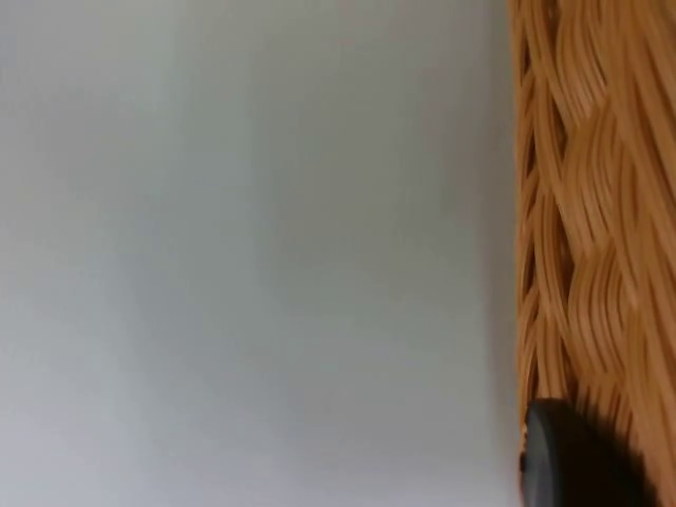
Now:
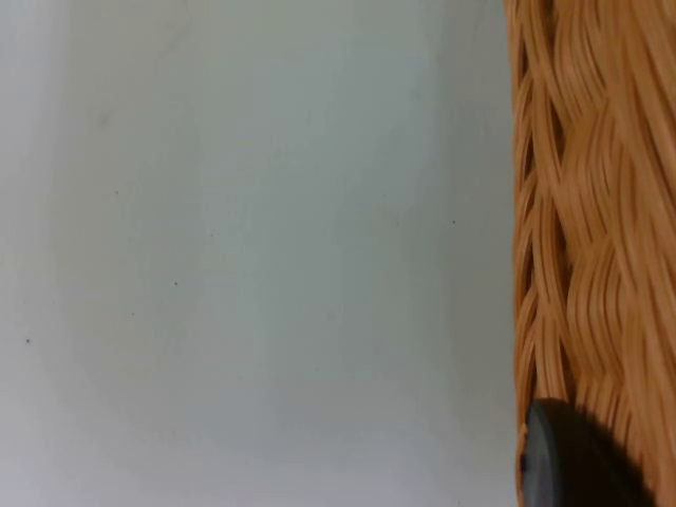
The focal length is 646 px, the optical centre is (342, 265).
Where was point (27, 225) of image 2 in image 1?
out of view
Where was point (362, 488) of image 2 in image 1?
out of view
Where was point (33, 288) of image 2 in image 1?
out of view
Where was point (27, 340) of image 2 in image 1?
out of view
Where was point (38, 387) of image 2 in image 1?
out of view
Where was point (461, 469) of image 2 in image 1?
out of view
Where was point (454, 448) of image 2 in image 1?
out of view
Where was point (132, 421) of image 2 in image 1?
out of view
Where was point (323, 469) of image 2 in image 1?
out of view
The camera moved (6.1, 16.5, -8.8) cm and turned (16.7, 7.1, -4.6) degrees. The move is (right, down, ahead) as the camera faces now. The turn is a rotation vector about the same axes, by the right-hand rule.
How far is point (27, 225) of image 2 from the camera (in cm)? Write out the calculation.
Match in image 1: out of view, so can't triangulate
Depth ≈ 26.6 cm
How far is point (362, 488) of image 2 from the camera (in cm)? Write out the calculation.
Match in image 1: out of view, so can't triangulate
Depth ≈ 29.7 cm
